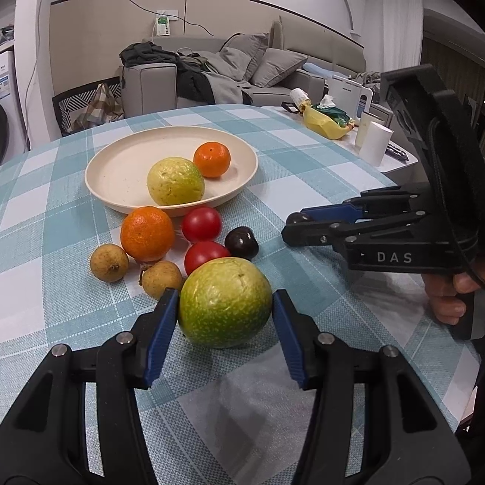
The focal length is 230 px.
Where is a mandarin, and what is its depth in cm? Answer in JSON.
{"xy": [212, 159], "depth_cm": 23.0}
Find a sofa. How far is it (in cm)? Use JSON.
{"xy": [304, 83], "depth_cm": 138.8}
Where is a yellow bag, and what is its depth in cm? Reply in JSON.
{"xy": [321, 121], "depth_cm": 62.9}
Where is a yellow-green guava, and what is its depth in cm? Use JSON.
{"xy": [175, 181], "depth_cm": 17.9}
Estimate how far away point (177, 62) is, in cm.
89.2
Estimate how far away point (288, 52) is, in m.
1.269
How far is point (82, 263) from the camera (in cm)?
16.3
